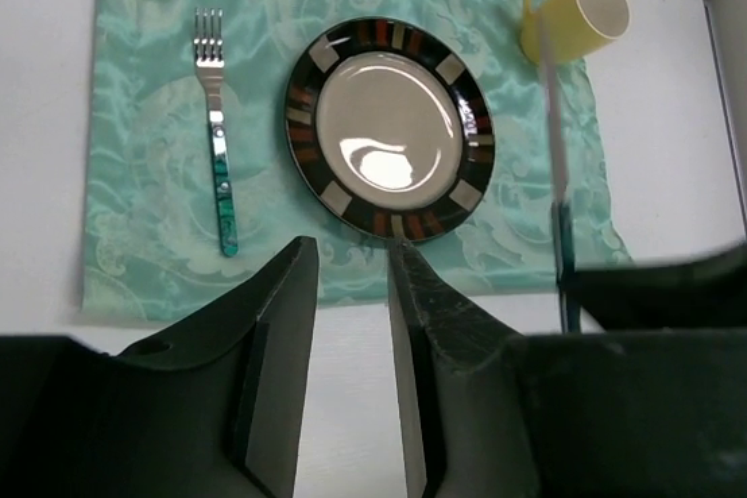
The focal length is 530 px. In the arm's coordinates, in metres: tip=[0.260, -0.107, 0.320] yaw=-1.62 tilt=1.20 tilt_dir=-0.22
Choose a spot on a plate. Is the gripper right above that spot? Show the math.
Plate: pixel (389, 123)
Where the gripper would land: (206, 304)
Offset right in the picture ≈ 0.160 m
Offset up in the picture ≈ 0.179 m
Picture right, in the arm's axes = (cos(yaw), sin(yaw)) = (cos(-1.62), sin(-1.62)) = (-0.049, -0.999)
Picture up, in the arm's axes = (-sin(yaw), cos(yaw)) = (0.999, -0.049)
Move = offset right × picture right + offset up × picture up = 0.160 × (-0.049, -0.999) + 0.179 × (0.999, -0.049) = (0.171, -0.169) m
New position = tip + move = (0.260, -0.107) + (0.171, -0.169) = (0.431, -0.276) m
Distance to move = √(0.171² + (-0.169)²) = 0.240 m
Lined up (within 0.02 m)? 0.240 ≥ 0.02, so no
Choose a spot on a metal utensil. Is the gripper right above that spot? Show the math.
Metal utensil: pixel (209, 19)
Where the gripper would land: (206, 304)
Offset right in the picture ≈ -0.019 m
Offset up in the picture ≈ 0.248 m
Picture right, in the arm's axes = (cos(yaw), sin(yaw)) = (cos(-1.62), sin(-1.62)) = (-0.049, -0.999)
Picture up, in the arm's axes = (-sin(yaw), cos(yaw)) = (0.999, -0.049)
Move = offset right × picture right + offset up × picture up = -0.019 × (-0.049, -0.999) + 0.248 × (0.999, -0.049) = (0.249, 0.007) m
New position = tip + move = (0.260, -0.107) + (0.249, 0.007) = (0.509, -0.100) m
Distance to move = √(0.249² + 0.007²) = 0.249 m
Lined up (within 0.02 m)? 0.249 ≥ 0.02, so no
